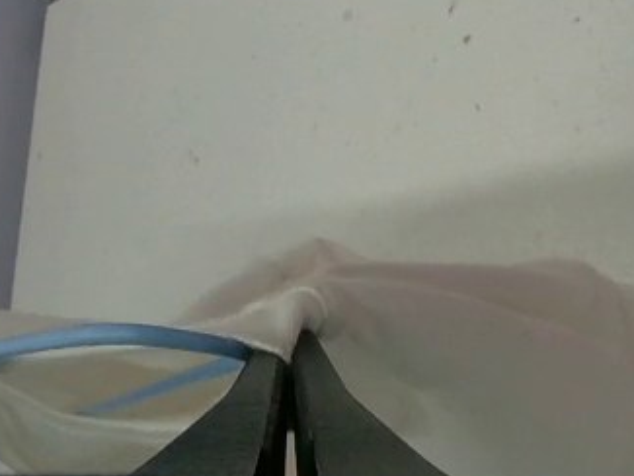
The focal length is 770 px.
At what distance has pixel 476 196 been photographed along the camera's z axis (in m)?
0.46

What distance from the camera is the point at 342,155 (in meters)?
0.54

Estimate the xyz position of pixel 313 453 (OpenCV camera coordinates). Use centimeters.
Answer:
(0.0, 2.5, 8.8)

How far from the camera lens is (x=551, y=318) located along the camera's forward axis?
15.57 inches

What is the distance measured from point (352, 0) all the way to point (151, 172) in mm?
248

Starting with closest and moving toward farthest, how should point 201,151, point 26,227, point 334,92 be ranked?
point 334,92 → point 201,151 → point 26,227

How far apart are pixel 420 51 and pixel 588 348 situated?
0.23 meters

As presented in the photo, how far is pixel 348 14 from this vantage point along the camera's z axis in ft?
1.83

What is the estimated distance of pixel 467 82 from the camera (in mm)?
476

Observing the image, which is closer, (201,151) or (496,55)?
(496,55)

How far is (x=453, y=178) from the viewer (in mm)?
470

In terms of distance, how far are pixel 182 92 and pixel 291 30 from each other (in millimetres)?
136

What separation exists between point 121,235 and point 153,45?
0.18 metres

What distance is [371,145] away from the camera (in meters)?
0.52

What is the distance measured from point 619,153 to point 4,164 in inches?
28.26

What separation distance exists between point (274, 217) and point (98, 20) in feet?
1.24

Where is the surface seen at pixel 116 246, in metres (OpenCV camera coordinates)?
(-0.187, 0.008, 0.708)

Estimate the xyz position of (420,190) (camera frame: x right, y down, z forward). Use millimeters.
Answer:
(65, -30, 486)

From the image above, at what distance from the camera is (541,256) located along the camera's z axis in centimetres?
42.2

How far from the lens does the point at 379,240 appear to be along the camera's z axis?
0.50 metres

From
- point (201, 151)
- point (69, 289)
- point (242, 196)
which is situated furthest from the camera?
point (69, 289)

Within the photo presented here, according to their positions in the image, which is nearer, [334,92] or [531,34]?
[531,34]

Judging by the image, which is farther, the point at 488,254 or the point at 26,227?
the point at 26,227
